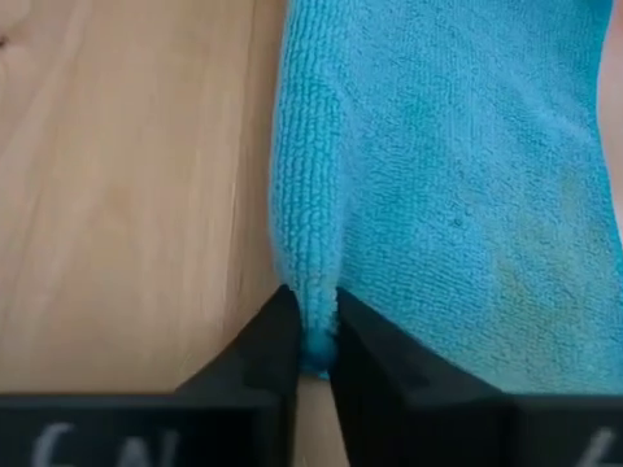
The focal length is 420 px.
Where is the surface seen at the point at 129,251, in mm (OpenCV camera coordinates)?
(-45, 4, 101)

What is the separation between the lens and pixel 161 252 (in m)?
0.105

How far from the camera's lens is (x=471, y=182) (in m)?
0.148

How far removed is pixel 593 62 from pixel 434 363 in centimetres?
20.0

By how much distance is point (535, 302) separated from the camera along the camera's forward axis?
14.5 centimetres

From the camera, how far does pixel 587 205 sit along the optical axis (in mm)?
171

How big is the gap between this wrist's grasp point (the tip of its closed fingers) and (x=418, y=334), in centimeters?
3.2

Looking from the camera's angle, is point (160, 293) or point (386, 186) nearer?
point (160, 293)

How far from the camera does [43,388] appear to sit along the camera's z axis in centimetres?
8.4

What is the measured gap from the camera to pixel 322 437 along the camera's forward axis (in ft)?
0.337

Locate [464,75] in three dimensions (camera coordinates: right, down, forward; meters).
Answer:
(0.057, -0.059, 0.163)

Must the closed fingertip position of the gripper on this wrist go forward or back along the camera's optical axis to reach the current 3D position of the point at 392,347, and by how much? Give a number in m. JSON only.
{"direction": "back", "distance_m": 0.037}

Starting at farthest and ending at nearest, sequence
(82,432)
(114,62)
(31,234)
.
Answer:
(114,62) > (31,234) > (82,432)

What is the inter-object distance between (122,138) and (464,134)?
4.46 inches

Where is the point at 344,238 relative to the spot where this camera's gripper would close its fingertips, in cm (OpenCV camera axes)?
(0.7, -1.8, 0.8)

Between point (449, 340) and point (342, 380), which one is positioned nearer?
point (342, 380)

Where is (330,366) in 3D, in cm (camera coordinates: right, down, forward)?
(0.4, 2.9, 9.3)

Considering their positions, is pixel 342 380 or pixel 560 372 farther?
pixel 560 372

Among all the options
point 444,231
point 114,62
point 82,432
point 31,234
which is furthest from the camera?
point 444,231

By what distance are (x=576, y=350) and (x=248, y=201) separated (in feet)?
0.390

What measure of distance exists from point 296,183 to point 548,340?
0.099m

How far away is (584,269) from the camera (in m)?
0.160

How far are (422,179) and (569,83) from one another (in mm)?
104

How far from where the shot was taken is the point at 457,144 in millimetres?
151

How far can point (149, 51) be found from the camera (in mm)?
121

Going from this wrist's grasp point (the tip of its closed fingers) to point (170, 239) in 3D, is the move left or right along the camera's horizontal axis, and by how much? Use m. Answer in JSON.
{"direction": "left", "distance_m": 0.038}

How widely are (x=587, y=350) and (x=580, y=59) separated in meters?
0.132
